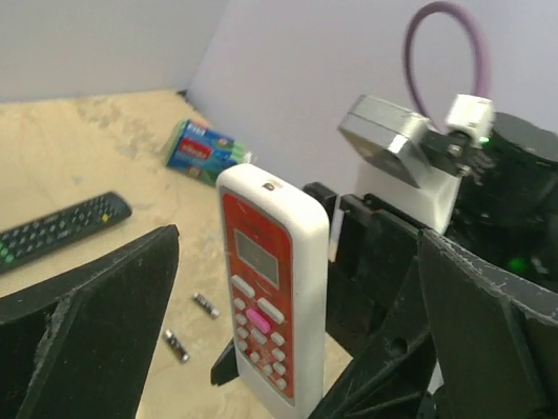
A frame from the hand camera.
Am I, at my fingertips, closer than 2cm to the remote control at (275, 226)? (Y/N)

Y

